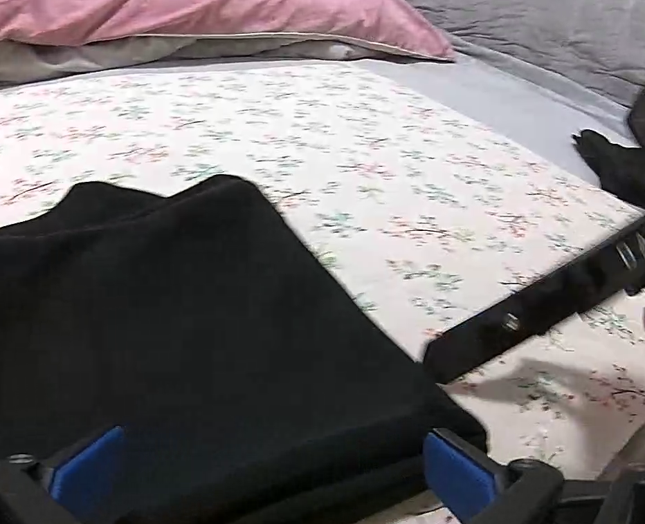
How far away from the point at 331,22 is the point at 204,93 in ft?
1.44

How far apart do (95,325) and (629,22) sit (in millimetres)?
1341

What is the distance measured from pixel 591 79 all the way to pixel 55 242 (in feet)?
4.19

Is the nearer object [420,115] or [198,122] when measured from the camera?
[198,122]

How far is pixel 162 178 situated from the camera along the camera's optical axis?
39.7 cm

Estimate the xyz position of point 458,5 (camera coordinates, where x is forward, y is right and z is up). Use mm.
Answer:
(1403, 429, 798)

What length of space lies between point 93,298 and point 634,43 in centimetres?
130.6

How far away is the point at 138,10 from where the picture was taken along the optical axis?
696 millimetres

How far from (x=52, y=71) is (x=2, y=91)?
0.08 metres

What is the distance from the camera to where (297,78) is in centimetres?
76.9

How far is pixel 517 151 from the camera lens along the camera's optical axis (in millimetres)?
640

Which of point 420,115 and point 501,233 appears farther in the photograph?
point 420,115

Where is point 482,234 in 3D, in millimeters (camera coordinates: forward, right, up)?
(414, 134, 25)

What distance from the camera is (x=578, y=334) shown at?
0.993 feet

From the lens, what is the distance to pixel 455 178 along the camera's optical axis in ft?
1.66

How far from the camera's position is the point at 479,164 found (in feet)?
1.83

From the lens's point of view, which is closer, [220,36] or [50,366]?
[50,366]

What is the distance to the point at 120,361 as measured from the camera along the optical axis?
20.2 cm

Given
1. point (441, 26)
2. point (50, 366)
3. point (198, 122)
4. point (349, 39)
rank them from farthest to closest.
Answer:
1. point (441, 26)
2. point (349, 39)
3. point (198, 122)
4. point (50, 366)

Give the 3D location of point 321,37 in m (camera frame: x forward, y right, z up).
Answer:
(0.933, 0.005, 0.439)

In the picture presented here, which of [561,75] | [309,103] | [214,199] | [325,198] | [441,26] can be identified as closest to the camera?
[214,199]

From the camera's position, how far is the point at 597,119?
3.250 ft

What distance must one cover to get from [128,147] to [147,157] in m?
0.03
